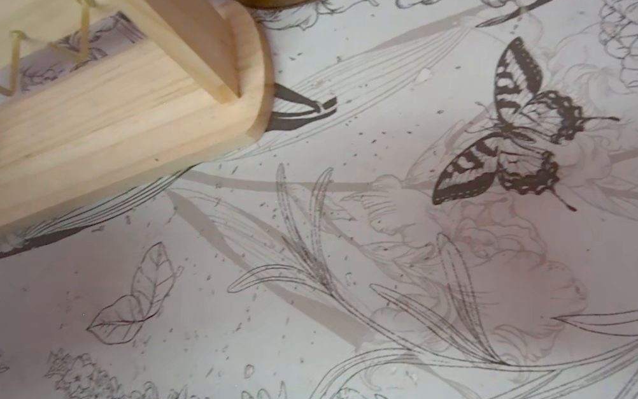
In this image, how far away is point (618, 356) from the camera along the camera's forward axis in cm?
16.2

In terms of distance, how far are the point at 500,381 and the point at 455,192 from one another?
3.40 inches

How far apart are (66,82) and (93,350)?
0.17 metres

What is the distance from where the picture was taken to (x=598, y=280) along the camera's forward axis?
0.17m

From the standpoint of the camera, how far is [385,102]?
0.785 feet

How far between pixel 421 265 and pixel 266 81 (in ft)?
0.44

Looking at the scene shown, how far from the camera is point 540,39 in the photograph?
0.697 feet

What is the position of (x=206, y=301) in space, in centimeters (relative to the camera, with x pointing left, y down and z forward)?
(6.1, 5.4, 25.2)

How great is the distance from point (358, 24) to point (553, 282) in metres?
0.17

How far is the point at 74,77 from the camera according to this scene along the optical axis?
32.5 cm

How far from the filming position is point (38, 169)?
0.32 m

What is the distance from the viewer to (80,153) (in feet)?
1.00

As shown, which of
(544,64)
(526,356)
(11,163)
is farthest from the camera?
(11,163)

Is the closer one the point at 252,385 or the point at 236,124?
the point at 252,385

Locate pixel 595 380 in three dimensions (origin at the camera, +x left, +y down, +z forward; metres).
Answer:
(-0.118, 0.072, 0.163)

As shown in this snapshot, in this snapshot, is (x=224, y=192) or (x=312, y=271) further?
(x=224, y=192)

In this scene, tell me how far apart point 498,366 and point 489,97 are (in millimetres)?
125

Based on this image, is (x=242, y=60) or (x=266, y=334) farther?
(x=242, y=60)

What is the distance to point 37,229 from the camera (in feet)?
1.05

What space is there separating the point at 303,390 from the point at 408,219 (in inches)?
3.79

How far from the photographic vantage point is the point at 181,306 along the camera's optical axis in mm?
258

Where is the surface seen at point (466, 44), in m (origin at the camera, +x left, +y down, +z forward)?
(-0.081, -0.078, 0.229)

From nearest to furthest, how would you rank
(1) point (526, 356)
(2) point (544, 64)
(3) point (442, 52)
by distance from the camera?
(1) point (526, 356)
(2) point (544, 64)
(3) point (442, 52)
